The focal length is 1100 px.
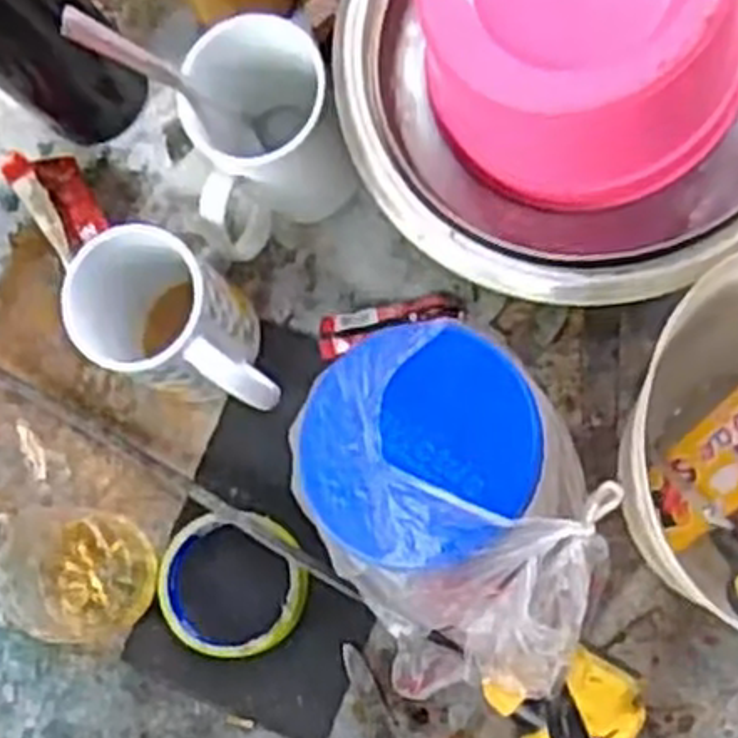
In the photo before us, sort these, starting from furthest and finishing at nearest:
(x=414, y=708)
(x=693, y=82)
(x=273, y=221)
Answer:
(x=273, y=221), (x=414, y=708), (x=693, y=82)

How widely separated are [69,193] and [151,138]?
0.214 ft

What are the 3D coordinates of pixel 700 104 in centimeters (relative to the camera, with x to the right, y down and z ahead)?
(16.0, -12.5, 54.2)

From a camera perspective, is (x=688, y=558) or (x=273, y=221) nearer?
(x=688, y=558)

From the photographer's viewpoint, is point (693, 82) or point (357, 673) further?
point (357, 673)

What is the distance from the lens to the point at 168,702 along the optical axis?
0.661 meters

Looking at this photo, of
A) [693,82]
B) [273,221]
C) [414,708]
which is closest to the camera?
[693,82]

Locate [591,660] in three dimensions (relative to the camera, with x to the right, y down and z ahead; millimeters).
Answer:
(118, 154, 562)

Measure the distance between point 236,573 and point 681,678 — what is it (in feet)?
0.878

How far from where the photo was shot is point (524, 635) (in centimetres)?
53.6

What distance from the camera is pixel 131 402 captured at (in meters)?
0.709

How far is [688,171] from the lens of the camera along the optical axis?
55.1 cm

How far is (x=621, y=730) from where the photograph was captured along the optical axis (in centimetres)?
55.5

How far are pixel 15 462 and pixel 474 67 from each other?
38.6 cm

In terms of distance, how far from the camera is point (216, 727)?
65.0 centimetres

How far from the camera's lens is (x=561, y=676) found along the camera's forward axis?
21.97 inches

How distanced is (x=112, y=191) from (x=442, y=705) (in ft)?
1.263

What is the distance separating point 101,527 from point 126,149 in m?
0.246

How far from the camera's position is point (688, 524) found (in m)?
0.578

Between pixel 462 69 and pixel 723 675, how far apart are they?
0.349 meters

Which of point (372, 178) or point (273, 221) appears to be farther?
point (273, 221)

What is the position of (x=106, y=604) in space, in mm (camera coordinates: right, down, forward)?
(-161, 146, 679)

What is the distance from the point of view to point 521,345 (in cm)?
65.6
